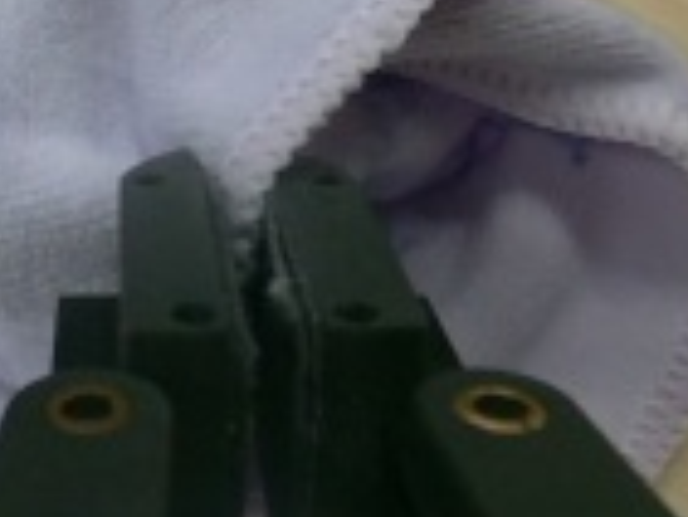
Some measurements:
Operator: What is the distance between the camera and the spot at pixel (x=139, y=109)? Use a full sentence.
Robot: The estimated depth of the spot at pixel (x=139, y=109) from the camera is 5.2 inches.
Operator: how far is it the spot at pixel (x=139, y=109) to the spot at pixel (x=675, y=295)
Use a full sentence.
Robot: The segment joining the spot at pixel (x=139, y=109) and the spot at pixel (x=675, y=295) has a length of 2.8 inches.
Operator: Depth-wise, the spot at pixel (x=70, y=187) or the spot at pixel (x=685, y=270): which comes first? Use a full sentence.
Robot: Depth-wise, of the spot at pixel (x=70, y=187) and the spot at pixel (x=685, y=270), the nearer is the spot at pixel (x=70, y=187).
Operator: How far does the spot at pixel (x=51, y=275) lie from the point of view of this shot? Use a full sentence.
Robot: The range from the camera to the spot at pixel (x=51, y=275) is 4.9 inches.
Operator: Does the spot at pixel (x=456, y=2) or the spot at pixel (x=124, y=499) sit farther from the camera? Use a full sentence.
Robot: Between the spot at pixel (x=456, y=2) and the spot at pixel (x=124, y=499), the object deeper in the scene is the spot at pixel (x=456, y=2).
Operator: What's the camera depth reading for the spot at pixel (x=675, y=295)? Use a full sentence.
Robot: Measured from the camera, the spot at pixel (x=675, y=295) is 5.7 inches away.
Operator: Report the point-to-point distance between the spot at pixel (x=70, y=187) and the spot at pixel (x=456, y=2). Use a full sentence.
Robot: Going straight from the spot at pixel (x=70, y=187) to the spot at pixel (x=456, y=2) covers 2.1 inches.
